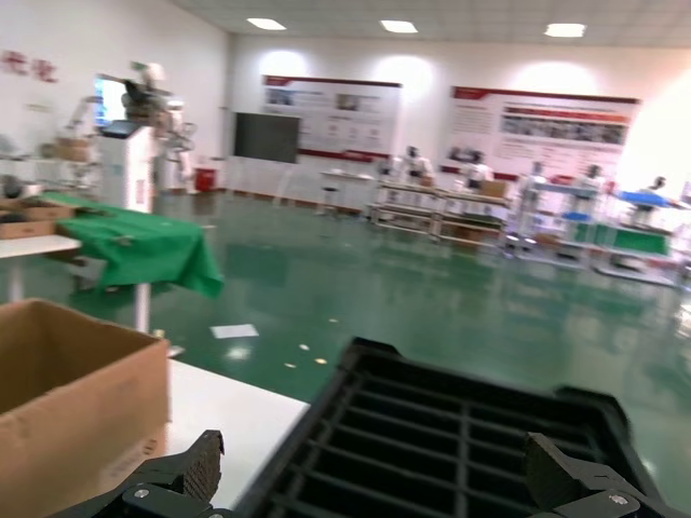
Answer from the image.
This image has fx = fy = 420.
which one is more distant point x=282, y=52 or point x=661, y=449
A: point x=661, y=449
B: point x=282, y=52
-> B
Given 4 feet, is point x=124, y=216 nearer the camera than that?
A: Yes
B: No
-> B
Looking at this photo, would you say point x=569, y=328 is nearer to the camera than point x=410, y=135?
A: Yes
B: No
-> A
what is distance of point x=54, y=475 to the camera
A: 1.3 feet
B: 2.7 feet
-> A
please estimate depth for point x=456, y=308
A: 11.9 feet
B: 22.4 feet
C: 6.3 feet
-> A
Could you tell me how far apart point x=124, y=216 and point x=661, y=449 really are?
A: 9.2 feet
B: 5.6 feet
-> A
